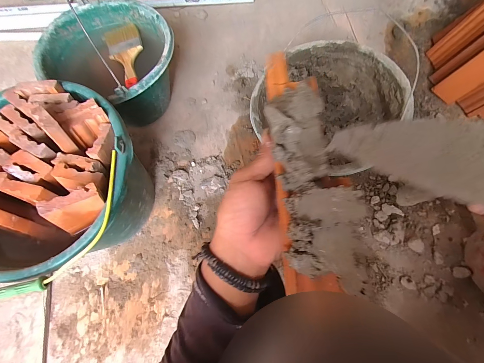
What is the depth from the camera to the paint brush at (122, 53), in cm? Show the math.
Opposite edges: (119, 27), (136, 83)
Real span across the line of sight ≈ 12.8 cm
Span in the image = √((136 − 119)² + (83 − 27)²) = 59 px
Focal length ≈ 240 px
Depth = focal length × real span ÷ span in the image = 240 × 12.8 ÷ 59 = 52.1 cm
